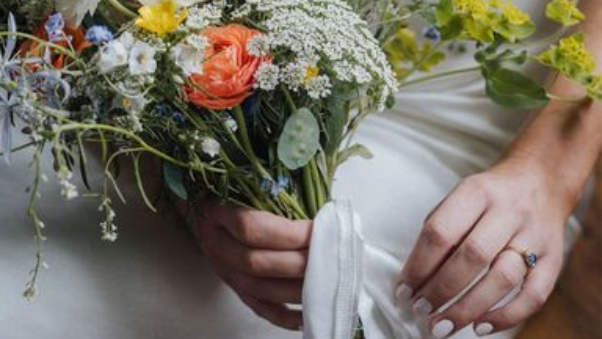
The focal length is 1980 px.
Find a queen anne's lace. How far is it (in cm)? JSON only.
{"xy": [315, 43], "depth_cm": 129.3}
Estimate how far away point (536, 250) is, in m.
1.422
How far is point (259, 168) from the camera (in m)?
1.366
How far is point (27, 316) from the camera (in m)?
1.455
